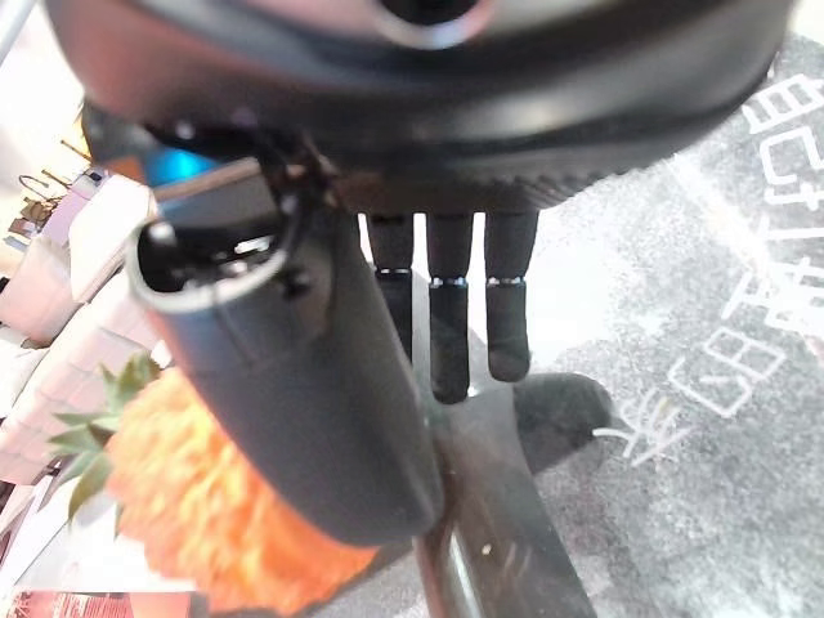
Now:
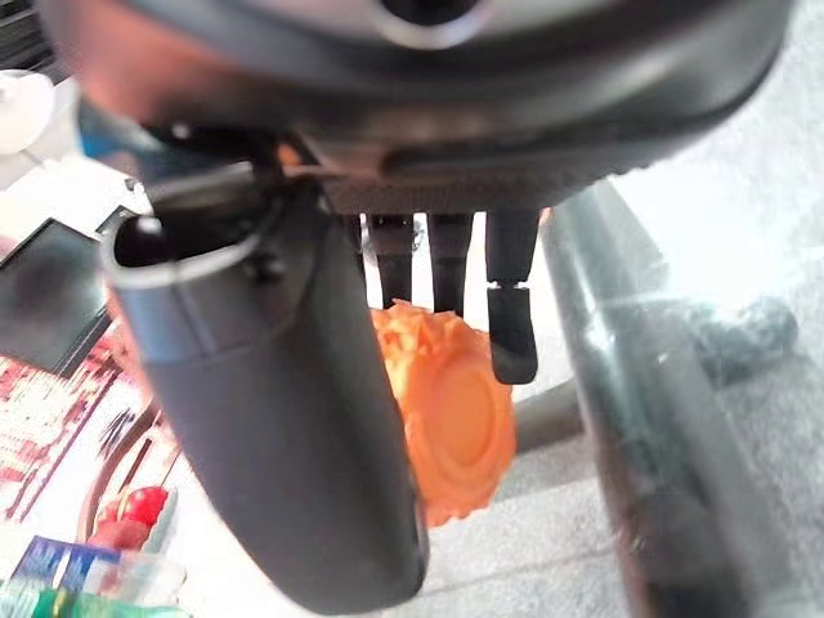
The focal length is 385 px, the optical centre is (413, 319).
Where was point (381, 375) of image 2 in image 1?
moved
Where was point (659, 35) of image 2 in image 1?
on the gripper
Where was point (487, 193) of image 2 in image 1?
on the gripper
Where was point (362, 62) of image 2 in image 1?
on the gripper
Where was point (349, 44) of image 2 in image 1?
on the gripper
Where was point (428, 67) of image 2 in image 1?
on the gripper
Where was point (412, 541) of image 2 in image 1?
on the gripper
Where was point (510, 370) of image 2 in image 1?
moved
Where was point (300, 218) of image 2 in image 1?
on the gripper
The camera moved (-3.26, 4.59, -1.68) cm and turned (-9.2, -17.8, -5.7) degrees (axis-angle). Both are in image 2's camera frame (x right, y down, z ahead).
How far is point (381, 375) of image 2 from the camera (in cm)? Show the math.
Same point in image 1: it moved, so can't triangulate
Depth by eye ≈ 6.4 cm
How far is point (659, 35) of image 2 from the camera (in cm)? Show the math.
Same point in image 1: it moves with the camera, so can't triangulate
Depth by eye ≈ 4.0 cm
